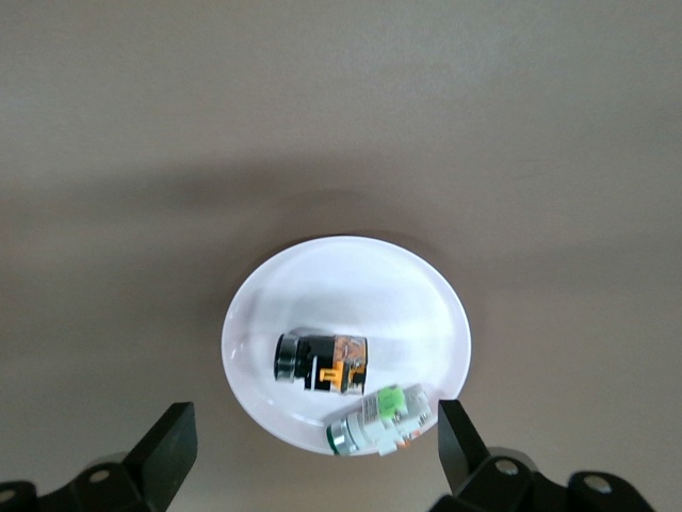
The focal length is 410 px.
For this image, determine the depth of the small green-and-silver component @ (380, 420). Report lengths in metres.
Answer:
0.307
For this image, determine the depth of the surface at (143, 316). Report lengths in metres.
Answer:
0.319
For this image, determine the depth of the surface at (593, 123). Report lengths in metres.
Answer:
0.270
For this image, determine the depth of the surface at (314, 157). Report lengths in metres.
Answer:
0.280
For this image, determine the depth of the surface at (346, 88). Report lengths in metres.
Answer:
0.266
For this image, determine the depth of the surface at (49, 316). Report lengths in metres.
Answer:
0.320
